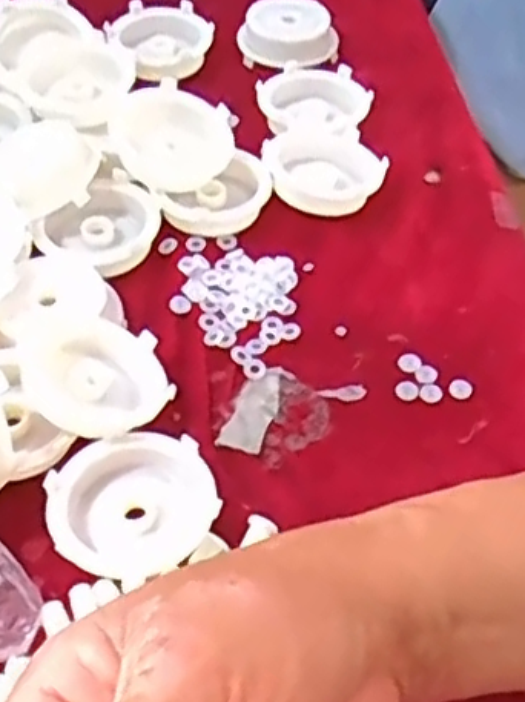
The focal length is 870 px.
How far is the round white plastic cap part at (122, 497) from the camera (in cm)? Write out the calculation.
Edges: (45, 504), (222, 504)
Physical size ≈ 6.5 cm
Size in pixels = 222 - 45 = 177 px
Depth = focal length · physical size / size in pixels = 870 · 6.5 / 177 = 31.9 cm
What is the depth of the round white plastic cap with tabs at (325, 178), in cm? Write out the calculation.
Edges: (261, 151), (383, 182)
Physical size ≈ 6.1 cm
Size in pixels = √((383 - 261)² + (182 - 151)²) = 126 px
Depth = focal length · physical size / size in pixels = 870 · 6.1 / 126 = 42.1 cm
